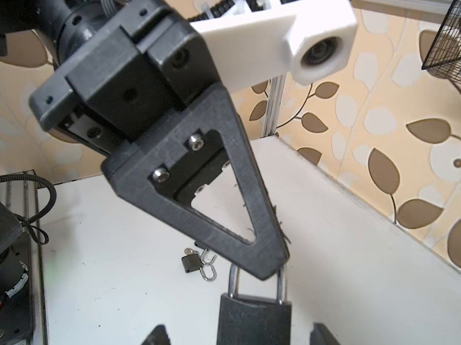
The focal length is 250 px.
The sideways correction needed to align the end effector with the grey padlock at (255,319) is 0.7 cm right.
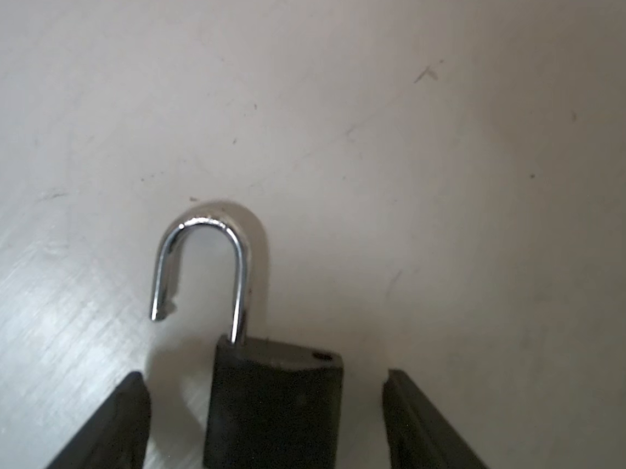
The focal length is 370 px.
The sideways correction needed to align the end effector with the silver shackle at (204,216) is 1.6 cm left.
